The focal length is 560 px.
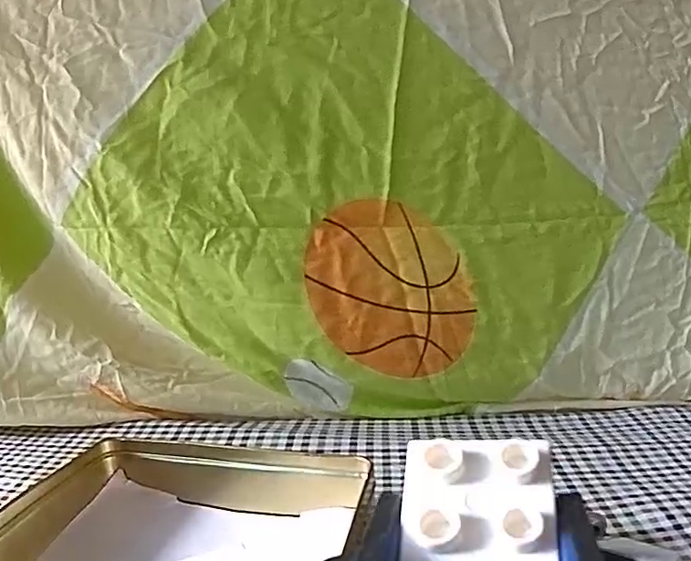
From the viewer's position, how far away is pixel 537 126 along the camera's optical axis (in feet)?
1.56

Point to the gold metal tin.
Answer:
(321, 467)

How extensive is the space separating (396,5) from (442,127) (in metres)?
0.12

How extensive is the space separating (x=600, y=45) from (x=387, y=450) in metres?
0.43

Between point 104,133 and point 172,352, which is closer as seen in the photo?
point 104,133

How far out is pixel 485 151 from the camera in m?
0.48

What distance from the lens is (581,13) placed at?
1.543ft

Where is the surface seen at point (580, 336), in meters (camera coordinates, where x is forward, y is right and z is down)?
(0.498, 0.223, 0.051)

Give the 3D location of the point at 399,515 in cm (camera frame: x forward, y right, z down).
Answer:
(10.3, 1.0, 4.6)

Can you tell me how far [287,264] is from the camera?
47.7 cm

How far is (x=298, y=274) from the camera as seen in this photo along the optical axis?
0.48m

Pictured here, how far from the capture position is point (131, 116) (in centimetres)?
45.6

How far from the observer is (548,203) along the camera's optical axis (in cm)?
48.3

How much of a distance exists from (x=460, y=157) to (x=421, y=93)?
0.220 ft

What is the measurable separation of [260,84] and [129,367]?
27.9 centimetres

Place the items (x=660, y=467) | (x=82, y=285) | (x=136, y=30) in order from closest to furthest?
(x=660, y=467), (x=136, y=30), (x=82, y=285)

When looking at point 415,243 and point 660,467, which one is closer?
point 660,467

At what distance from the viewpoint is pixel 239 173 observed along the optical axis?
1.534 feet
